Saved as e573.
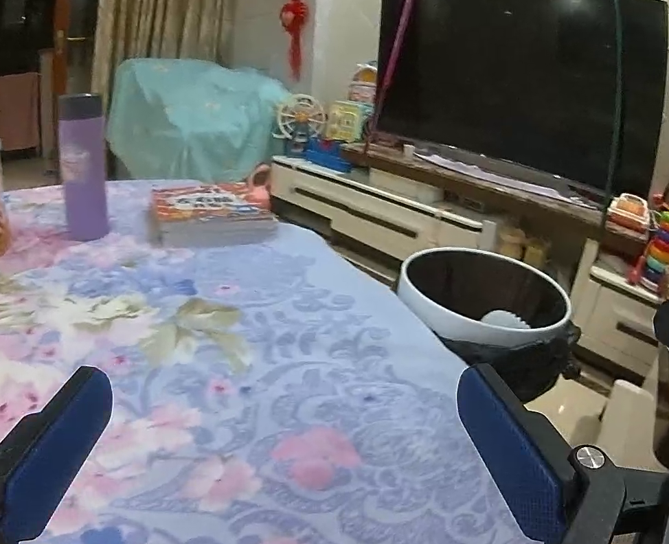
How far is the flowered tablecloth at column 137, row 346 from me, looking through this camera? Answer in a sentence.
The flowered tablecloth at column 137, row 346 appears at a camera distance of 0.313 m.

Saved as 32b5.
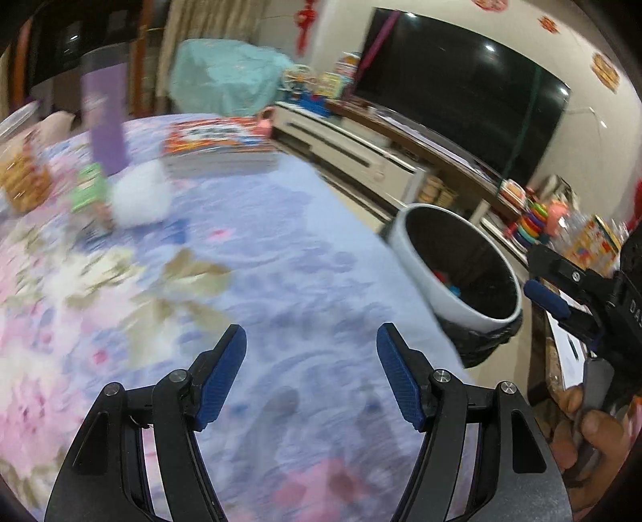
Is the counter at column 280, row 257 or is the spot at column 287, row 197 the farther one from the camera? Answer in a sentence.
Between the counter at column 280, row 257 and the spot at column 287, row 197, the greater distance from the camera belongs to the spot at column 287, row 197.

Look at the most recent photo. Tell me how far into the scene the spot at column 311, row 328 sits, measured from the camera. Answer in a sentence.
The camera sees the spot at column 311, row 328 at a depth of 0.178 m.

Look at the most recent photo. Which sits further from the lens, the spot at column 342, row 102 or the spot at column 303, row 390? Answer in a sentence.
Of the spot at column 303, row 390 and the spot at column 342, row 102, the more remote from the camera is the spot at column 342, row 102.

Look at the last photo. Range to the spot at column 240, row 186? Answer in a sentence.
Along the camera's viewing axis, the spot at column 240, row 186 is 0.290 m out.

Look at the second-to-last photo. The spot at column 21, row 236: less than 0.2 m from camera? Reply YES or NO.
NO

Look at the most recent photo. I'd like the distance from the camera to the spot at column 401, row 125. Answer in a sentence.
The camera sees the spot at column 401, row 125 at a depth of 1.124 m.

